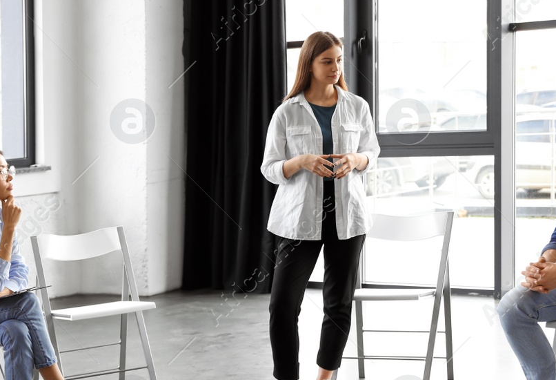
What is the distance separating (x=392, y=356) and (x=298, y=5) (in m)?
3.06

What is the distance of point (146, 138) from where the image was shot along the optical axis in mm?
6533

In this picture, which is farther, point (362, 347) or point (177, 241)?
point (177, 241)

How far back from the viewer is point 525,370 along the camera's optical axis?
3430 millimetres

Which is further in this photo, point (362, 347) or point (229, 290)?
point (229, 290)

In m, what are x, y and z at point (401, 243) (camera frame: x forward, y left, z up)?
(6.69, -0.77, -0.33)

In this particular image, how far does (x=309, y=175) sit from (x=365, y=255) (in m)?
3.10

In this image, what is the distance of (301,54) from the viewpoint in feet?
12.5

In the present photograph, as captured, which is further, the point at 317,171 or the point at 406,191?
the point at 406,191

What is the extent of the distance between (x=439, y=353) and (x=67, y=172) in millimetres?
2872

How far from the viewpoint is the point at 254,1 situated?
6.62 meters

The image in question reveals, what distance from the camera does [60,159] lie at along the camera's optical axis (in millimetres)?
6561

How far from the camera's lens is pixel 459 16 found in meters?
6.38

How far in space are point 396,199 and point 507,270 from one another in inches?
32.6

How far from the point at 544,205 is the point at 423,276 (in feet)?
2.80

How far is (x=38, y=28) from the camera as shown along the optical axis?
253 inches

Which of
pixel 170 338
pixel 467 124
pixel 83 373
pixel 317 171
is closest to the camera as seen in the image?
pixel 317 171

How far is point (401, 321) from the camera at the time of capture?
18.4 ft

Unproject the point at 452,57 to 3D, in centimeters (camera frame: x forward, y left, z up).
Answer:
(640, -103, 78)

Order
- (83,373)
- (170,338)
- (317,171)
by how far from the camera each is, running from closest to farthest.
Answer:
1. (317,171)
2. (83,373)
3. (170,338)

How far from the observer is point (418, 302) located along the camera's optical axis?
20.3 feet

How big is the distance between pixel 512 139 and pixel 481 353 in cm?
187

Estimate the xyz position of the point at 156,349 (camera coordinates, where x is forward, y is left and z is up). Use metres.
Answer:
(4.97, 0.57, -0.74)
